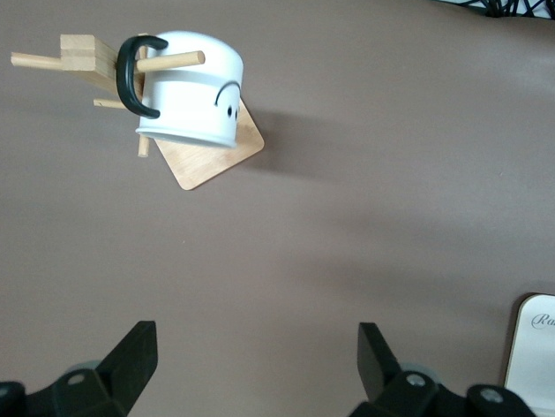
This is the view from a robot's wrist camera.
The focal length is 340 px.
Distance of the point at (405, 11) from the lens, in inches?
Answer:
Roughly 21.6 in.
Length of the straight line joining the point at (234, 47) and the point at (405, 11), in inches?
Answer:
Roughly 11.2 in.
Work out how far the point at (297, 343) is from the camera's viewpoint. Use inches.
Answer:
Roughly 23.6 in.
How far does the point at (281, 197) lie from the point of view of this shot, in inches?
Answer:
Roughly 22.9 in.
